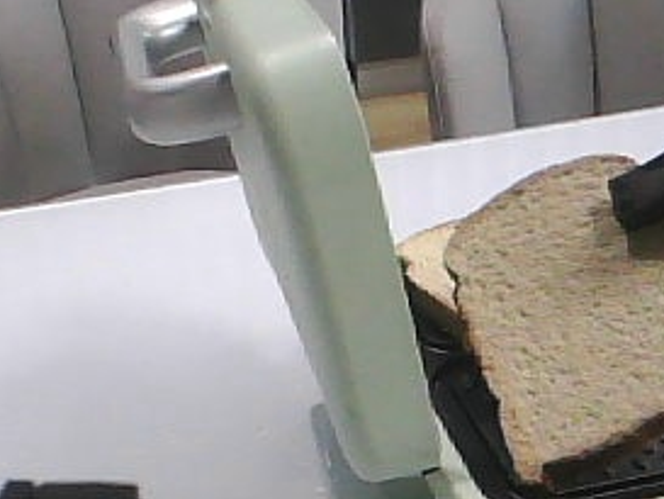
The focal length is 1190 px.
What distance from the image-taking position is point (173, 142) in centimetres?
41.2

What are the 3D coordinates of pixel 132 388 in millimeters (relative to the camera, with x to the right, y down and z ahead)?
(-111, 77, 660)

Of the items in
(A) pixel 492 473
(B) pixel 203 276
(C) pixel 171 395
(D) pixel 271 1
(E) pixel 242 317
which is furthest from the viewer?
(B) pixel 203 276

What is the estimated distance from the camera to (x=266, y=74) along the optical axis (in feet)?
1.192

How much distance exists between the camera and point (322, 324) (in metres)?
0.387

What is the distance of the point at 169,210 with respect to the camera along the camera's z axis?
89.5 centimetres

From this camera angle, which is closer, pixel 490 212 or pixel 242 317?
pixel 490 212

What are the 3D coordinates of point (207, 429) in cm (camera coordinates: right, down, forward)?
(-6.4, 9.3, 61.5)

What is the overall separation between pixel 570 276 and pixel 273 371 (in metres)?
0.234

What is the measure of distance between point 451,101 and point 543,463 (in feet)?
3.127

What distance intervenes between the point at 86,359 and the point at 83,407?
0.056 metres

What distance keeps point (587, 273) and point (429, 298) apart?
4.61 inches

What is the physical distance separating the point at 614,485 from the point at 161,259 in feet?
1.441

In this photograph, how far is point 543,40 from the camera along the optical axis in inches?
56.89

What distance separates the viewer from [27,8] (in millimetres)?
1680

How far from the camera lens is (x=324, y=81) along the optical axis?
0.358m

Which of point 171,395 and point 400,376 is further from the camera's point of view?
point 171,395

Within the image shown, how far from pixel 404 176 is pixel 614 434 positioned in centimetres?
50.3

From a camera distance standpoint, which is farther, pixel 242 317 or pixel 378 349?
pixel 242 317

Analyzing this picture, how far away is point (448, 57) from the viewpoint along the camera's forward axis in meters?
1.341

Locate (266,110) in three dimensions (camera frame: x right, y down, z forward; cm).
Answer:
(-2.0, -4.2, 36.1)

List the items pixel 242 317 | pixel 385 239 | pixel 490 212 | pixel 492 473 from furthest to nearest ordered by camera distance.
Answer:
pixel 242 317 > pixel 490 212 > pixel 492 473 > pixel 385 239

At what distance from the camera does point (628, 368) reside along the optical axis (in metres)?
0.441
